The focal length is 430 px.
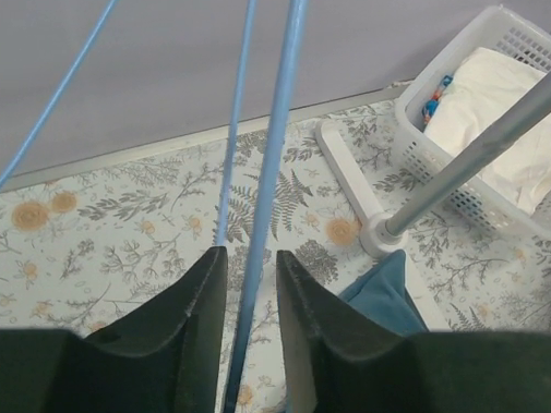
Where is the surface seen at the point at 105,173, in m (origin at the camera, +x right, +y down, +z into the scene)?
(-0.218, -0.042, 0.538)

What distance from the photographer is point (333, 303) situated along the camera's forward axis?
3.75 inches

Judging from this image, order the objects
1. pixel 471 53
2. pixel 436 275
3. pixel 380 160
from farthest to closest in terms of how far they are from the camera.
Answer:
pixel 471 53
pixel 380 160
pixel 436 275

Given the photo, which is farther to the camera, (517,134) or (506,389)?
(517,134)

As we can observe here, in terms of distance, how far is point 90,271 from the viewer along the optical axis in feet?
1.581

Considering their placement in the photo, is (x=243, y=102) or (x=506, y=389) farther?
(x=243, y=102)

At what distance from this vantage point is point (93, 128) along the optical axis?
511mm

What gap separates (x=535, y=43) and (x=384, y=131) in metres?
0.290

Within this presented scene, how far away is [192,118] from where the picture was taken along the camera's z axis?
0.580 meters

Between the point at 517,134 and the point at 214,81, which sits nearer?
the point at 517,134

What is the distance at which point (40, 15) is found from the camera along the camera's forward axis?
363 mm

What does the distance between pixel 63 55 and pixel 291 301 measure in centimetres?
41.5

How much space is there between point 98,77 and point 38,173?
0.529 feet

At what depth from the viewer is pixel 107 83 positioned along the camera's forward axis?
0.461 metres

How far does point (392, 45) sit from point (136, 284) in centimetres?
49.7

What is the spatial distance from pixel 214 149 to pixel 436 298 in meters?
0.357

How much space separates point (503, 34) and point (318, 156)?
0.389 meters

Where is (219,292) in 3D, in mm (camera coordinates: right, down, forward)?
(-13, 20, 99)

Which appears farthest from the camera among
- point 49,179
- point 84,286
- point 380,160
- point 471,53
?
point 471,53

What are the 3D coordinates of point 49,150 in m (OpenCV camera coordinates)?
(-0.278, -0.068, 0.510)

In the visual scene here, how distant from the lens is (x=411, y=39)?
0.654 meters

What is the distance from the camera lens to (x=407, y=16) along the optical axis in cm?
60.0

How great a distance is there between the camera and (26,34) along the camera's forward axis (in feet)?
1.217
